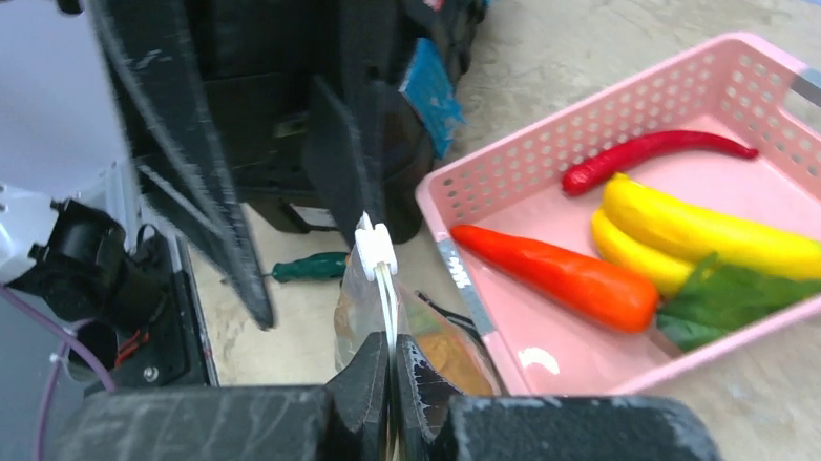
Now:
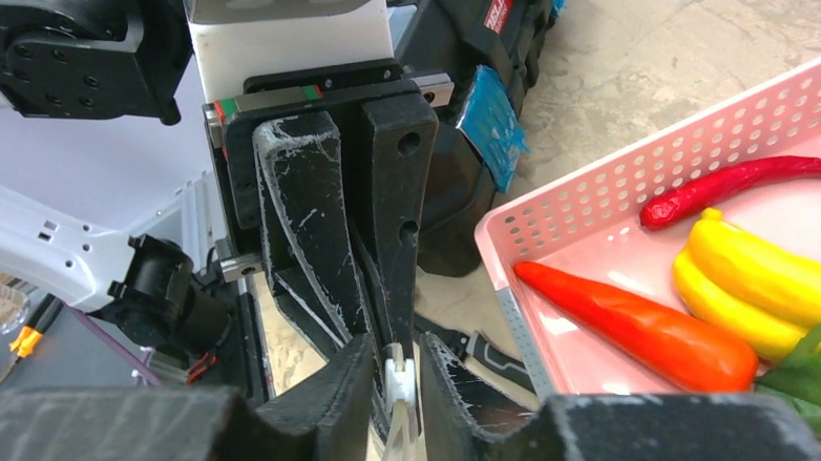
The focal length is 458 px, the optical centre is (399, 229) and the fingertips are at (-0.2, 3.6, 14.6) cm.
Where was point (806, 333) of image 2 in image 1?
[695, 267]
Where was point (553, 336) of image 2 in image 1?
[490, 292]
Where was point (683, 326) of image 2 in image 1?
[599, 269]
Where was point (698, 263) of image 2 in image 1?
[611, 216]
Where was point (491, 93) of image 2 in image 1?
[431, 65]
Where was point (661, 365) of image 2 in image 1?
[582, 305]
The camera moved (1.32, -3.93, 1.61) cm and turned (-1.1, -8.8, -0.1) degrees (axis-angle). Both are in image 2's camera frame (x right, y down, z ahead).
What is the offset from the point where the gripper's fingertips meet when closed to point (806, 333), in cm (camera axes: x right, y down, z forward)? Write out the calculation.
Same point in image 1: (695, 267)
Lens distortion: small
Corrected for the turn = (695, 267) rotated by (1.1, 8.8, 0.1) degrees = (806, 263)
Parallax in y = 263 - 333 = -70 px
Pixels from centre = 263 - 229 = 34 px
Depth = (focal length * move down - pixels from centre * move ahead) / parallax = (458 * (-3.93) - 34 * 1.61) / (-70) = (-1799.94 - 54.74) / (-70) = -1854.68 / (-70) = 26.5 cm
Right of the camera: about 24.0 cm
Down from the camera: about 6.1 cm
From the fingertips = (right, down, depth) - fingertips = (24.0, 6.1, 26.5) - (-0.2, 3.6, 14.6) = (24.2, 2.5, 11.9) cm
Would the fingertips close on that exact spot? no
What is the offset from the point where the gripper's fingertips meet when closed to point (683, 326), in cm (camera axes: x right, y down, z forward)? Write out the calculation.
Same point in image 1: (599, 269)
Lens distortion: small
Corrected for the turn = (599, 269) rotated by (1.1, 8.8, 0.1) degrees = (689, 264)
Parallax in y = 264 - 326 = -62 px
Pixels from centre = 264 - 229 = 35 px
Depth = (focal length * move down - pixels from centre * move ahead) / parallax = (458 * (-3.93) - 35 * 1.61) / (-62) = (-1799.94 - 56.35) / (-62) = -1856.29 / (-62) = 29.9 cm
Right of the camera: about 18.8 cm
Down from the camera: about 6.4 cm
From the fingertips = (right, down, depth) - fingertips = (18.8, 6.4, 29.9) - (-0.2, 3.6, 14.6) = (19.0, 2.8, 15.3) cm
Would the fingertips close on that exact spot? no
